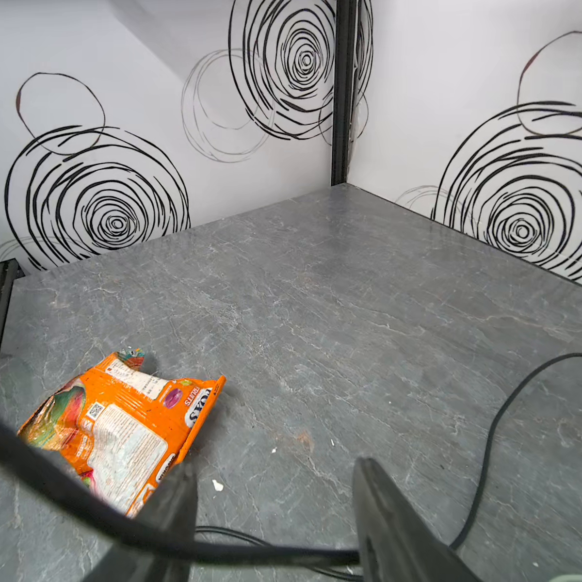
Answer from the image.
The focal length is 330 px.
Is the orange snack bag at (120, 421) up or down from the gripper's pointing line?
down
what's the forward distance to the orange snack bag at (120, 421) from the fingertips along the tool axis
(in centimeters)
13.4
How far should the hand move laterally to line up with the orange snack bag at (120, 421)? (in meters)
left by 0.124
